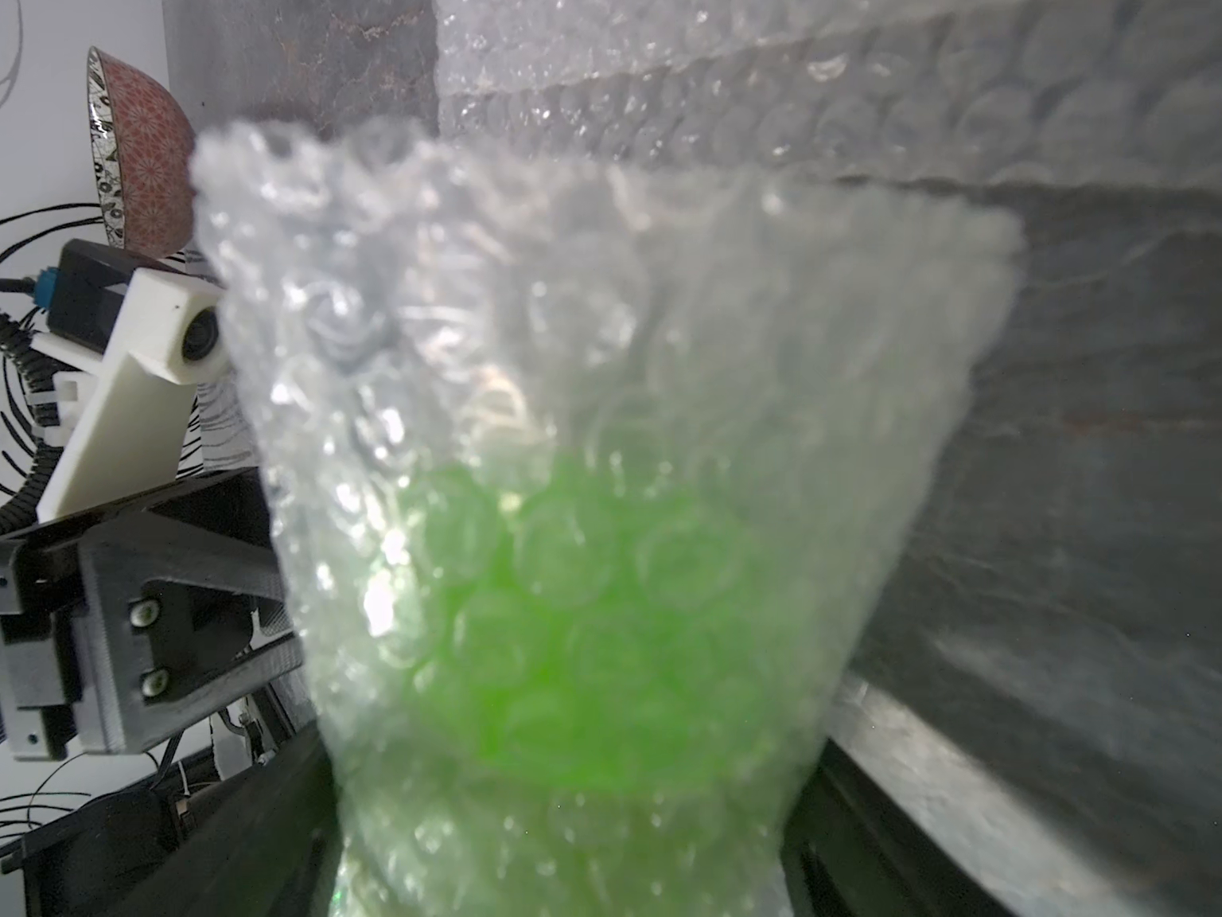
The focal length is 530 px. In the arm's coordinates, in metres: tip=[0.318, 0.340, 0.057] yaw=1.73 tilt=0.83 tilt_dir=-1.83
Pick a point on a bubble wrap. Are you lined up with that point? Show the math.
Bubble wrap: at (973, 72)
Going straight down, the gripper lands at: (561, 742)
Gap right in the picture ≈ 0.043 m
Gap up in the picture ≈ 0.102 m
Picture right, in the arm's axes = (cos(yaw), sin(yaw)) = (cos(1.73), sin(1.73)) = (-0.159, 0.987)
Picture up, in the arm's axes = (-sin(yaw), cos(yaw)) = (-0.987, -0.159)
Move = gap right * picture right + gap up * picture up = 0.043 * (-0.159, 0.987) + 0.102 * (-0.987, -0.159) = (-0.108, 0.026) m
New position = tip + move = (0.318, 0.340) + (-0.108, 0.026) = (0.210, 0.366) m
Distance to move = sqrt((-0.108)^2 + 0.026^2) = 0.111 m
Lined up (within 0.02 m)? 0.111 >= 0.02, so no
